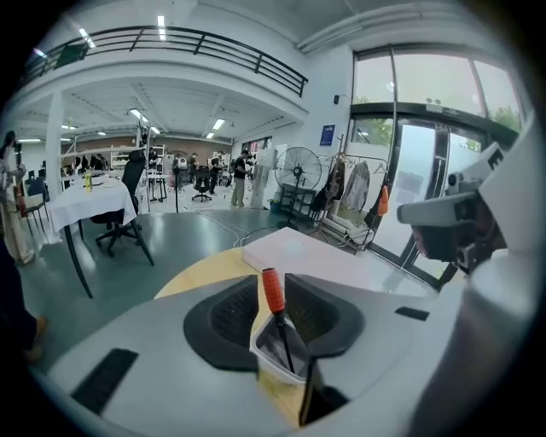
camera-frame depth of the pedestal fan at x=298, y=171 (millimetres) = 2040
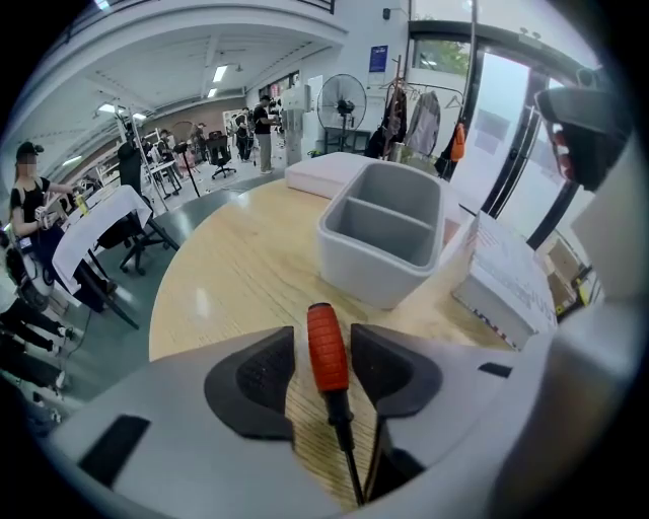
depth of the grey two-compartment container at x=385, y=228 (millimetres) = 139
